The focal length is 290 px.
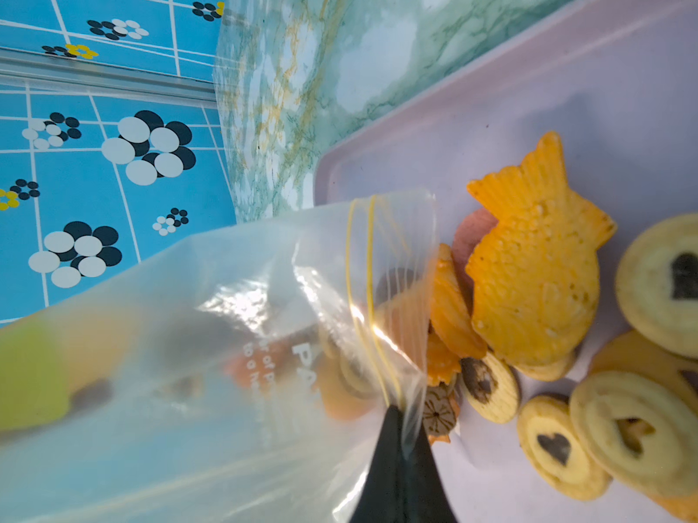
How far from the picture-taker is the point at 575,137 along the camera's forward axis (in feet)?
0.273

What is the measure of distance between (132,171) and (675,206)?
779mm

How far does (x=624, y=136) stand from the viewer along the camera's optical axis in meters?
0.073

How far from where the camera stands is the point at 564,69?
8.3 centimetres

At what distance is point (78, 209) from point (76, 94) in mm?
193

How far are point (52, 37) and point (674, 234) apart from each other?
0.773m

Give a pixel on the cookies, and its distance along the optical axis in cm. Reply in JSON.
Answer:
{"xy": [538, 289], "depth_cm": 7.5}

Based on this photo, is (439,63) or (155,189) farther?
(155,189)

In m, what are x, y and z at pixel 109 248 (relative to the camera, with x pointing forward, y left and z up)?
(0.628, 0.443, 0.024)

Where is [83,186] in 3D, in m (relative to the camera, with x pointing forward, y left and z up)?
(0.613, 0.474, 0.128)

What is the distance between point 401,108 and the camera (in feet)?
0.462

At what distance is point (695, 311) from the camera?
0.055 metres

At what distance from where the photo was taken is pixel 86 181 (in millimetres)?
613

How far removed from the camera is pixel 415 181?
0.493 feet

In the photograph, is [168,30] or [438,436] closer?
[438,436]

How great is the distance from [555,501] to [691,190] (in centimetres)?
11.5

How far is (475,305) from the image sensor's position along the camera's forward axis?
3.55 inches

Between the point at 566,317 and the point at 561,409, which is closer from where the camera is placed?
the point at 566,317
